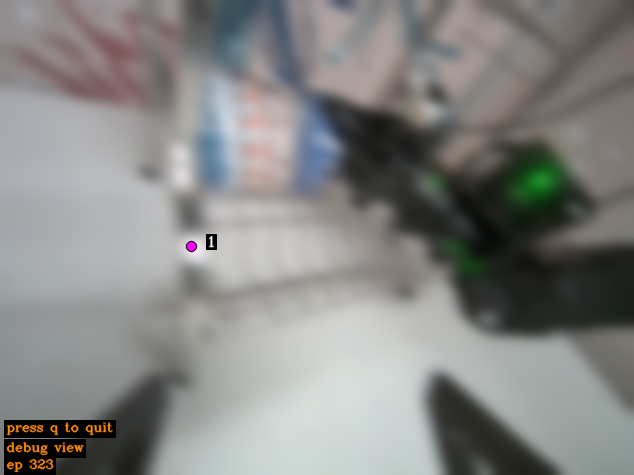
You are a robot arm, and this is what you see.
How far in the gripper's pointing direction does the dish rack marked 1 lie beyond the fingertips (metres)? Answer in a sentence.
The dish rack marked 1 is 0.053 m ahead.
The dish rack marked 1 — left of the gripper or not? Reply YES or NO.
YES
